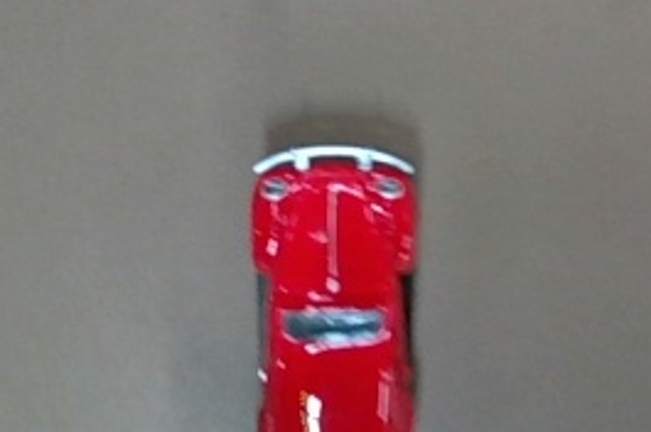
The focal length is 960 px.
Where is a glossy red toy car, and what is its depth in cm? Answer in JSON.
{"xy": [332, 209], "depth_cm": 25.4}
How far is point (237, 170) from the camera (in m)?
0.272
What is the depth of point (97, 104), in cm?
26.3
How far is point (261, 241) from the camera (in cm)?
25.6
